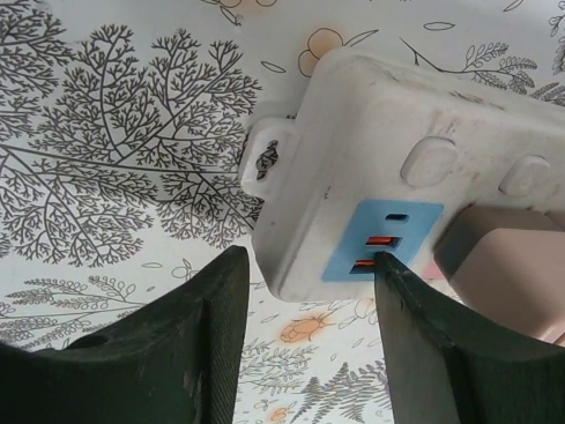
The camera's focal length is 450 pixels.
Q1. If you measured straight from the power strip located at (380, 119) to the point at (157, 295) with a ruler, what would you get, in cm? Round it.
A1. As the crow flies, the power strip located at (380, 119) to the point at (157, 295) is 11 cm.

Q2. nearer the camera? the point at (336, 410) or the point at (15, 144)
A2. For the point at (336, 410) versus the point at (15, 144), closer to the camera is the point at (15, 144).

